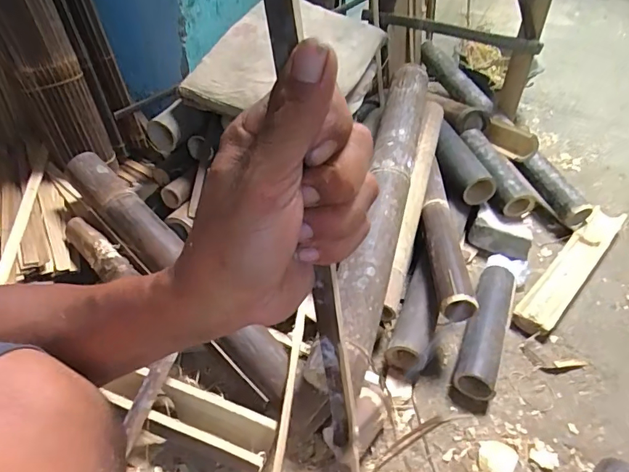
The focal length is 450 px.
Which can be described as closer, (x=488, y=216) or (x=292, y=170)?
(x=292, y=170)

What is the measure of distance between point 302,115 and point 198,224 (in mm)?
67

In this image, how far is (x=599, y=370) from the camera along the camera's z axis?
0.821 meters

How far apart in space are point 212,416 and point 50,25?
72.5cm

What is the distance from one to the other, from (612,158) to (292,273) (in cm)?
140.5

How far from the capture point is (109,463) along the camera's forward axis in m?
0.211

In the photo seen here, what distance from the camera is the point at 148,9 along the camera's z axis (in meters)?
0.914

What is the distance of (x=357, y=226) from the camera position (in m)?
0.222

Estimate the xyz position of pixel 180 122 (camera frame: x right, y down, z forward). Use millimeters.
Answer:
(-278, -234, 916)

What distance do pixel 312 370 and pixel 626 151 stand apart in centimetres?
123.5

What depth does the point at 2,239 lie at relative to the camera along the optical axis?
0.781 metres

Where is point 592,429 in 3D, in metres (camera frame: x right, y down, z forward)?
(0.425, 0.297, 0.737)

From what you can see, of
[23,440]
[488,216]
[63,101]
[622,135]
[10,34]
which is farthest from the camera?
[622,135]

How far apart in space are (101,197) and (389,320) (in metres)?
0.552

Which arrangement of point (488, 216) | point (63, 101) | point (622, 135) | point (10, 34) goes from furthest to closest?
point (622, 135)
point (488, 216)
point (63, 101)
point (10, 34)

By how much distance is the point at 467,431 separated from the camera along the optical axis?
0.712 m

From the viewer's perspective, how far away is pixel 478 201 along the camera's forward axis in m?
1.003

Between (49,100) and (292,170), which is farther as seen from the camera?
(49,100)

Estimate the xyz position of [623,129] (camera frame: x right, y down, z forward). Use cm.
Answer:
(93.8, -32.4, 147.1)

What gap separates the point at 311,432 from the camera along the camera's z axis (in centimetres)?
67.0

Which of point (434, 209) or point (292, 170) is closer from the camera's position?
point (292, 170)

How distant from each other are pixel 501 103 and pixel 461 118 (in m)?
0.199

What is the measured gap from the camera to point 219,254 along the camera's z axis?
19.4 cm
